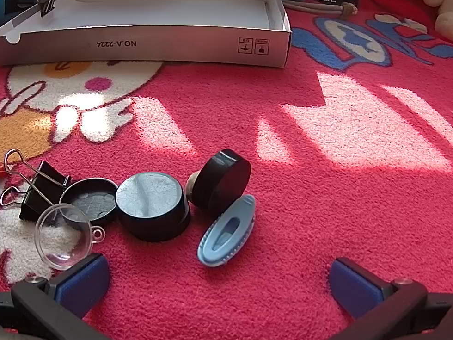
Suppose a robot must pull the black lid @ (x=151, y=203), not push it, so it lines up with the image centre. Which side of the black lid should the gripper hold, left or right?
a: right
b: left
a: right
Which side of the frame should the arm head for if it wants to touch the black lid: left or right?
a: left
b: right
a: left
